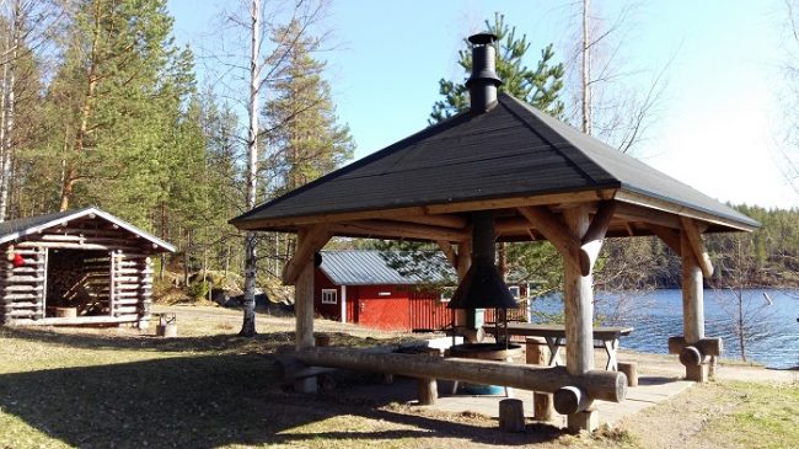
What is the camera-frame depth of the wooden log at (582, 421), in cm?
630.9
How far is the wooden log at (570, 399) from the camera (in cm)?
598.8
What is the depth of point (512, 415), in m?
6.539
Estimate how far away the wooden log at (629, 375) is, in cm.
889.8
